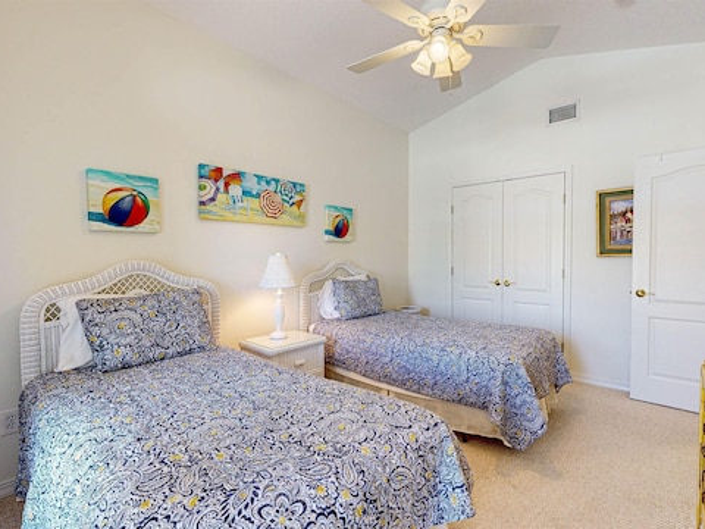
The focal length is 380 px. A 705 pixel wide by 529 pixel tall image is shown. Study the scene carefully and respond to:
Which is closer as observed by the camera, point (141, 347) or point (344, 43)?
point (141, 347)

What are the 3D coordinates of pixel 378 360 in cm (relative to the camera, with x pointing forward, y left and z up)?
(280, -20, -71)

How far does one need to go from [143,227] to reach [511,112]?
11.7 feet

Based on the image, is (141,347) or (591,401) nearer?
(141,347)

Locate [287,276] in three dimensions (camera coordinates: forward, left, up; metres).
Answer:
(2.89, 0.47, -0.09)

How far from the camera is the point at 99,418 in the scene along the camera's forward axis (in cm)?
148

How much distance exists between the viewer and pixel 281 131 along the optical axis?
3345 mm

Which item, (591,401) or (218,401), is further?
(591,401)

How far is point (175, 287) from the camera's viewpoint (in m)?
2.65

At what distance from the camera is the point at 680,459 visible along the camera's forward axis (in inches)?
84.7

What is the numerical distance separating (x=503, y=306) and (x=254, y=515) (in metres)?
3.60

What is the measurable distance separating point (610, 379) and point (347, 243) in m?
2.84

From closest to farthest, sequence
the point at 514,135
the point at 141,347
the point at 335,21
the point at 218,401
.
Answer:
the point at 218,401 < the point at 141,347 < the point at 335,21 < the point at 514,135

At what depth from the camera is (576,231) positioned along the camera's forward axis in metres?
3.50

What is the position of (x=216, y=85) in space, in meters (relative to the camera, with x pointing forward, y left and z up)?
(2.92, 0.99, 1.32)

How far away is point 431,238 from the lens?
4.59m

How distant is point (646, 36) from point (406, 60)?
6.47ft

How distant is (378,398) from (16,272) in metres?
2.02

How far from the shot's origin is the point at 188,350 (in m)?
2.32

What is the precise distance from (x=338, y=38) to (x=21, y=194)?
2258 millimetres

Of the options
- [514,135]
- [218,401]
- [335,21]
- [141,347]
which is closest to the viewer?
[218,401]

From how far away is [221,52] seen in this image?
2930 mm

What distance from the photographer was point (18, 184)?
7.09 ft
